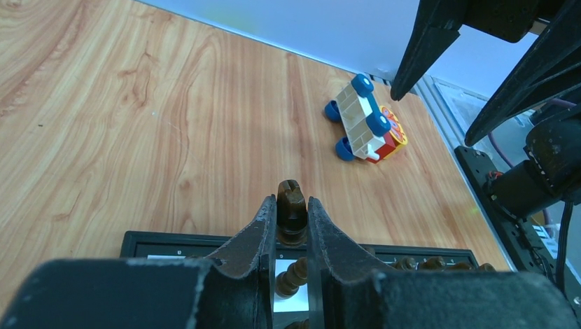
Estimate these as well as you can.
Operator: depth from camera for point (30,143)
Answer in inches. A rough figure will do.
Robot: 9 inches
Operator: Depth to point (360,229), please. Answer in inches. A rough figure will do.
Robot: 12 inches
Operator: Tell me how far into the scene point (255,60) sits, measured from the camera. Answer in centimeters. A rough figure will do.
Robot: 40 centimeters
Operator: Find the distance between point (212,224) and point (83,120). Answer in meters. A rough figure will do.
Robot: 0.14 meters
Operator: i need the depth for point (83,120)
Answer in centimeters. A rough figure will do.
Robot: 25 centimeters
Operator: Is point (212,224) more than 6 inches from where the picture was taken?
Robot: yes
